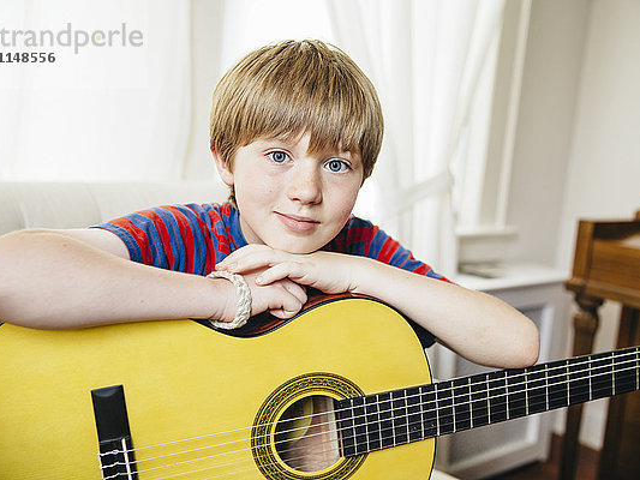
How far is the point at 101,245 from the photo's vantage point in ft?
2.65

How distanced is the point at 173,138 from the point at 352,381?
3.17ft

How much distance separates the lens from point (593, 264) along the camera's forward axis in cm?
181

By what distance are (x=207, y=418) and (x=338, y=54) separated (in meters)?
0.58

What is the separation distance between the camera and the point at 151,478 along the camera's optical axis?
2.47 ft

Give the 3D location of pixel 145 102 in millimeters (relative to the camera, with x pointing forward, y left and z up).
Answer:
(1550, 445, 352)

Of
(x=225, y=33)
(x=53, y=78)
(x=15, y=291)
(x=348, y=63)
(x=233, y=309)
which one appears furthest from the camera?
(x=225, y=33)

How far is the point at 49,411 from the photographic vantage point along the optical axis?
708mm

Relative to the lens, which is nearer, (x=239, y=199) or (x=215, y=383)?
(x=215, y=383)

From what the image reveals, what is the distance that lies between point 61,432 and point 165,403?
120mm

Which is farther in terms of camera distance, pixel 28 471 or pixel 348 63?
pixel 348 63

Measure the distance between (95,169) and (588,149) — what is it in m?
1.89

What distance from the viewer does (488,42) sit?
187cm

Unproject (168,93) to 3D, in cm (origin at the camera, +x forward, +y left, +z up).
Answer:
(156, 39, 38)

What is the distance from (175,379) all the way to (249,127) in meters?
0.37

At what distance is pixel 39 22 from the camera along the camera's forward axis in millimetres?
1364

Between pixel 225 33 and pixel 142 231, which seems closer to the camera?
pixel 142 231

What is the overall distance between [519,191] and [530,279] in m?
0.43

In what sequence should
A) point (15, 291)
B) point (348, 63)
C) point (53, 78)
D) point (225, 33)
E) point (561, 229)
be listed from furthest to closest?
point (561, 229), point (225, 33), point (53, 78), point (348, 63), point (15, 291)

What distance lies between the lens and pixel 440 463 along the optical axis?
194 cm

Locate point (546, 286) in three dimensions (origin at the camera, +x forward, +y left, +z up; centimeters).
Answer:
(214, -81, -16)

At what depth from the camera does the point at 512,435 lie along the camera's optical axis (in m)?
2.18

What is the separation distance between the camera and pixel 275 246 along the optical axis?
35.9 inches
